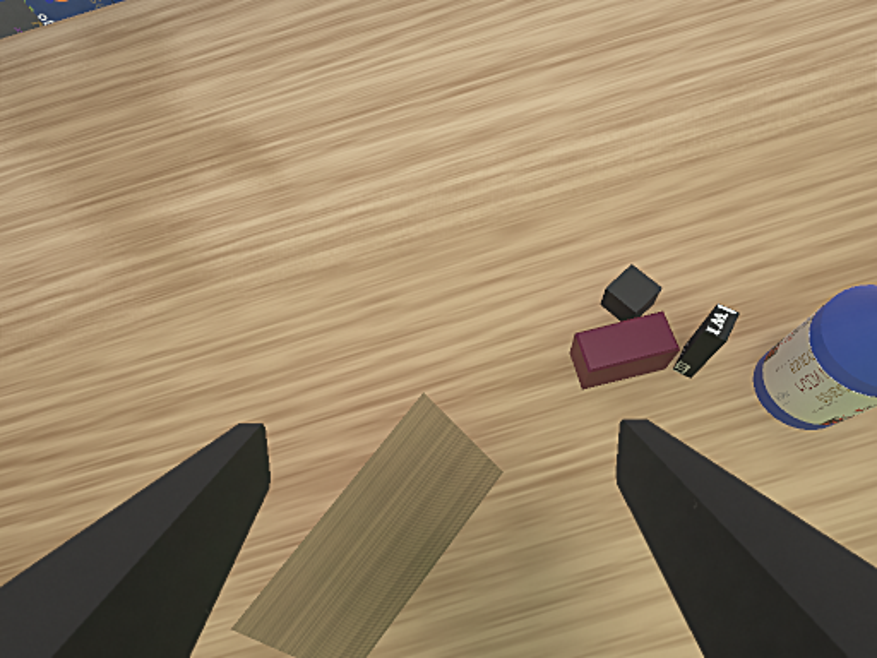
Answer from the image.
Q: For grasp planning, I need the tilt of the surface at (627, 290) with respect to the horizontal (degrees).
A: 1
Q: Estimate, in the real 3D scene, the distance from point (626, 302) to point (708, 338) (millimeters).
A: 63
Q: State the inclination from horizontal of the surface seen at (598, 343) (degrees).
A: 0
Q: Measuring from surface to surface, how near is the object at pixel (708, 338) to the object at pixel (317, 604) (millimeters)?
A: 129
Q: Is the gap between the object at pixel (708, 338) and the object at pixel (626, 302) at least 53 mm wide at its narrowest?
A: No
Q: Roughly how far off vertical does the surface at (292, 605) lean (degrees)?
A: 36
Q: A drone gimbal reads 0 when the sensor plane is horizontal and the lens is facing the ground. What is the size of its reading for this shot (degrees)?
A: 24
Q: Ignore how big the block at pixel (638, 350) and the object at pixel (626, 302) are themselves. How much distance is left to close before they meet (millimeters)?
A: 8
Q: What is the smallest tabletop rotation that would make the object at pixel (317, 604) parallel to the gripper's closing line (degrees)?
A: 50
